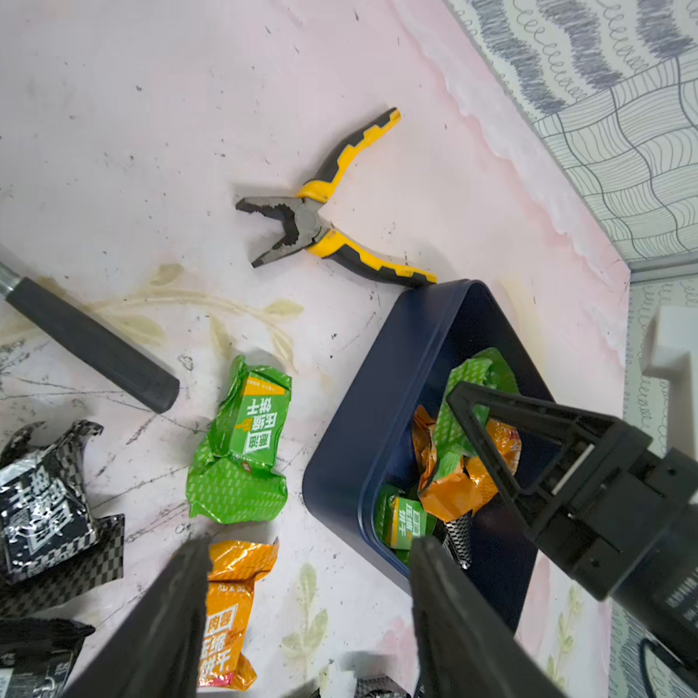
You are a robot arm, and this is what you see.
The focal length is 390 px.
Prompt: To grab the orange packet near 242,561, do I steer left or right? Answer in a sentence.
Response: The orange packet near 242,561 is positioned to the gripper's left.

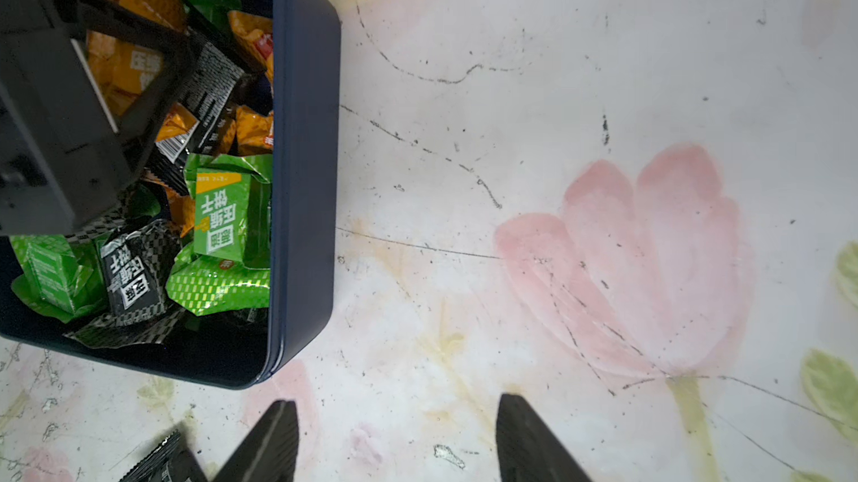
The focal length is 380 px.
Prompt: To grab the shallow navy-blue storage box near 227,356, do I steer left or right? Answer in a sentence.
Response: The shallow navy-blue storage box is positioned to the gripper's left.

